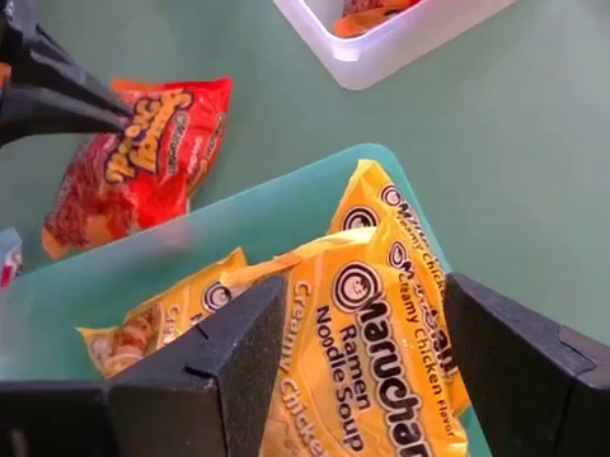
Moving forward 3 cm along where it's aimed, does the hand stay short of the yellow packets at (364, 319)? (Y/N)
Y

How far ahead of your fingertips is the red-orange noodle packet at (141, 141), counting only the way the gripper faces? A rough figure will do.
Approx. 0.21 m

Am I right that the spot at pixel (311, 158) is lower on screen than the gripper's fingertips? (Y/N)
N

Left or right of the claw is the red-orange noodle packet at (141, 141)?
Left

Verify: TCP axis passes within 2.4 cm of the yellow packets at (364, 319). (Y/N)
N

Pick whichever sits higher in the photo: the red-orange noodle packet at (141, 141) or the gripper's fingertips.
The red-orange noodle packet at (141, 141)

